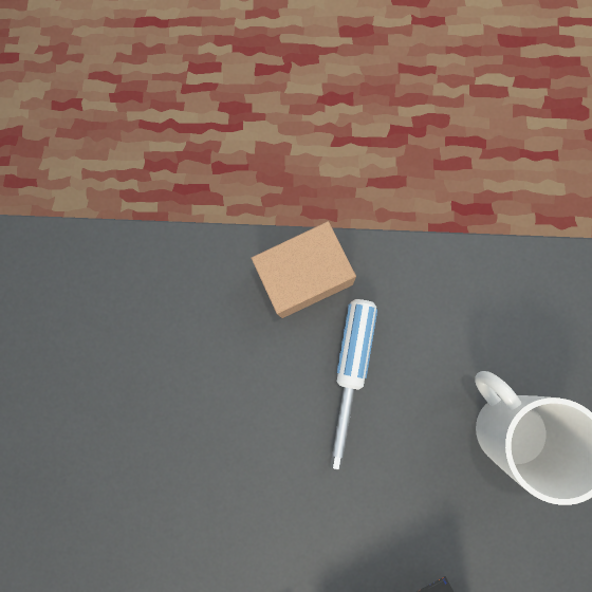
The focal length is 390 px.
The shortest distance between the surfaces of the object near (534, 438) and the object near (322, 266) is 122 mm.
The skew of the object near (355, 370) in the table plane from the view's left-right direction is 79 deg.
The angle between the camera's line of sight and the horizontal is 81 deg.
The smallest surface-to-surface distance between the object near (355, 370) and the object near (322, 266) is 14 mm.
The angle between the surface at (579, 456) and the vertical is 4 deg.
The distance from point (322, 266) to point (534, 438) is 230 mm.
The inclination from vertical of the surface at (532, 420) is 90 deg.
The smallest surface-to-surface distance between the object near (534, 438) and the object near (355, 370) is 85 mm.
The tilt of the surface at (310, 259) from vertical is 90 deg.
